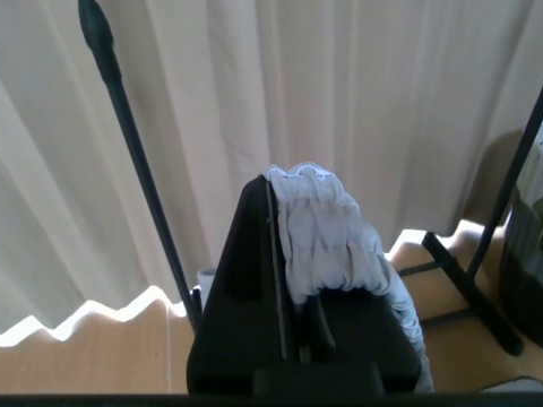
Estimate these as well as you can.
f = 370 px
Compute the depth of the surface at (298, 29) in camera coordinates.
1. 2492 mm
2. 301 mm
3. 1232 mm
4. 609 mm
4.
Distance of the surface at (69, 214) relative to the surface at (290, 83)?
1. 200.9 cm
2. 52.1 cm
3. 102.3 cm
2.
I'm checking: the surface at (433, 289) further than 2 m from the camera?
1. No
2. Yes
1.
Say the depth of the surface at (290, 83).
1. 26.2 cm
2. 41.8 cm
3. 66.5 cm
3.
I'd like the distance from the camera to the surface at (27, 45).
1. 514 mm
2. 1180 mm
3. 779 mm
1.
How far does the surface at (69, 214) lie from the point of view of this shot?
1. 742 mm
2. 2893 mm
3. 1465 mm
1.
